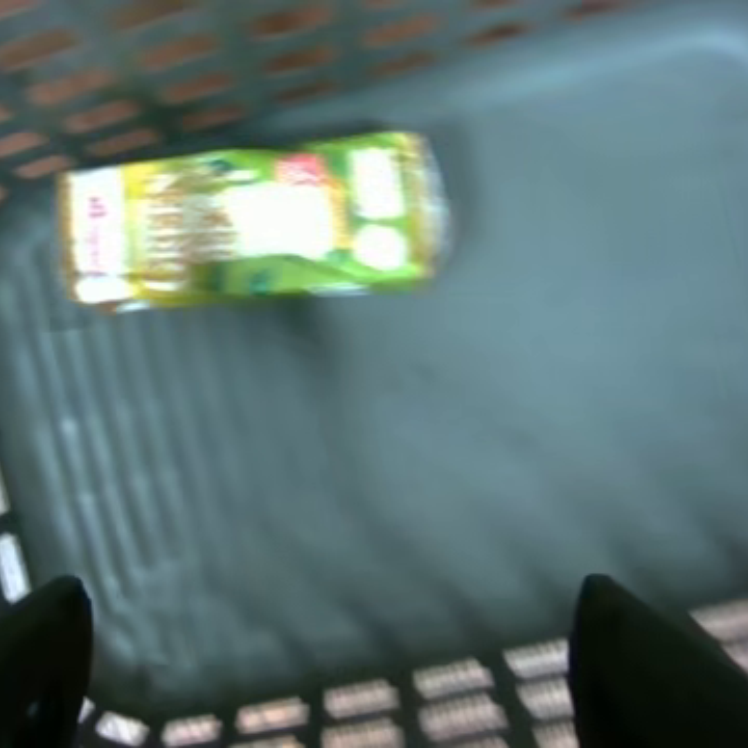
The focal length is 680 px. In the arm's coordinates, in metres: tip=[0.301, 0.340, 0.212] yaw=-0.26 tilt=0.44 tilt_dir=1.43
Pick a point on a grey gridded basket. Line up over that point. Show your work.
Grey gridded basket: pixel (331, 481)
Going straight down, the gripper lands at: (342, 448)
Gap right in the image ≈ -0.005 m
Gap up in the image ≈ -0.014 m
Image right, in the arm's axes = (cos(yaw), sin(yaw)) = (cos(-0.26), sin(-0.26)) = (0.966, -0.257)
Image up, in the arm's axes = (-sin(yaw), cos(yaw)) = (0.257, 0.966)
Move = gap right × image right + gap up × image up = -0.005 × (0.966, -0.257) + (-0.014) × (0.257, 0.966) = (-0.008, -0.012) m
Goal = tip + move = (0.301, 0.340) + (-0.008, -0.012) = (0.293, 0.328) m
Length of the move = √((-0.008)² + (-0.012)²) = 0.014 m
Lined up before the move (within 0.02 m)? 0.014 < 0.02, so yes
